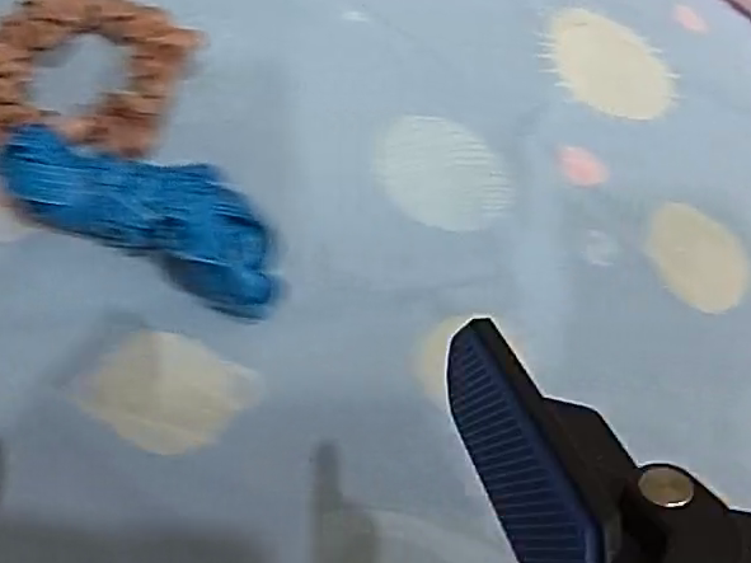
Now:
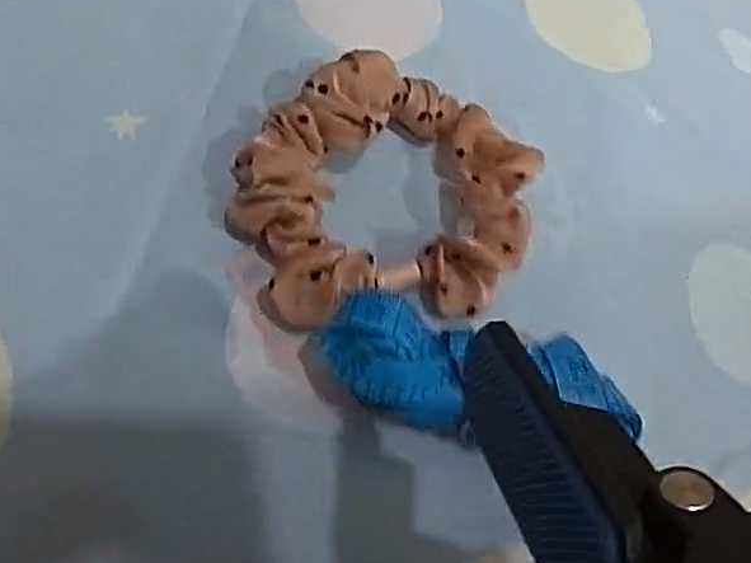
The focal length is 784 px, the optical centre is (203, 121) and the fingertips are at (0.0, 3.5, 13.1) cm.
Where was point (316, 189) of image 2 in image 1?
[12, 69]
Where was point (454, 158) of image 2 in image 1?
[129, 44]
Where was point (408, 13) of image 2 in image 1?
out of view
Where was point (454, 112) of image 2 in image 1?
[135, 13]
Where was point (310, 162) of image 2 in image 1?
[14, 53]
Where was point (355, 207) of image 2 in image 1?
[58, 90]
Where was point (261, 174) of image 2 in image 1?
out of view
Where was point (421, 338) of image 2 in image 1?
[60, 155]
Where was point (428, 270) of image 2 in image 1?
[93, 119]
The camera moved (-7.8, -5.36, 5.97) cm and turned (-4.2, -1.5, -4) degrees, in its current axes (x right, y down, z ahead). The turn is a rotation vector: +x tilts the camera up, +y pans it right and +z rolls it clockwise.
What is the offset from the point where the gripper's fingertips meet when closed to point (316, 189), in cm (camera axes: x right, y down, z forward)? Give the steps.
Same point in image 1: (12, 69)
Lens distortion: small
With the camera's turn undone = (12, 69) rotated by (4.2, 1.5, 4) degrees = (38, -1)
Parallax in x = 38 − 316 = -278 px
Pixels from centre = 38 − 203 = -165 px
Depth = (focal length × move right − pixels from centre × move ahead) ÷ parallax = (784 × (-7.8) − (-165) × 5.97) ÷ (-278) = (-6115.2 − (-985.05)) ÷ (-278) = -5130.15 ÷ (-278) = 18.5 cm
Right of the camera = (x − centre x) × depth ÷ focal length = (316 − 203) × 18.5 ÷ 784 = 2.7 cm
Down from the camera = (y − centre y) × depth ÷ focal length = (189 − 121) × 18.5 ÷ 784 = 1.6 cm
From the fingertips = (right, down, depth) − fingertips = (2.7, 1.6, 18.5) − (0.0, 3.5, 13.1) = (2.7, -1.9, 5.4) cm
Between the fingers? no
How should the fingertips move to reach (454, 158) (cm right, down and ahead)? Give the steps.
Same point in image 1: (129, 44)
Lens distortion: small
With the camera's turn undone = (129, 44) rotated by (4.2, 1.5, 4) degrees = (157, -19)
Parallax in x = 157 − 454 = -297 px
Pixels from centre = 157 − 203 = -46 px
Depth = (focal length × move right − pixels from centre × move ahead) ÷ parallax = (784 × (-7.8) − (-46) × 5.97) ÷ (-297) = (-6115.2 − (-274.62)) ÷ (-297) = -5840.58 ÷ (-297) = 19.7 cm
Right of the camera ≈ 6.5 cm
Down from the camera ≈ 0.9 cm
From the fingertips = (right, down, depth) − fingertips = (6.5, 0.9, 19.7) − (0.0, 3.5, 13.1) = (6.5, -2.6, 6.6) cm
Between the fingers? no
